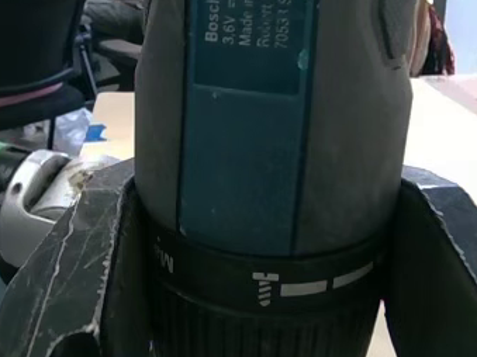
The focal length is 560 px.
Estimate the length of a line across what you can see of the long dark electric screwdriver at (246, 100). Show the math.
Real span ≈ 3.5 cm
Edges: (137, 97), (410, 106)
Apparent span = √((410 − 137)² + (106 − 97)²) = 273 px
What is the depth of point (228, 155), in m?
0.067
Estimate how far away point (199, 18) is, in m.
0.064
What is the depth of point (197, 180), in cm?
6.9
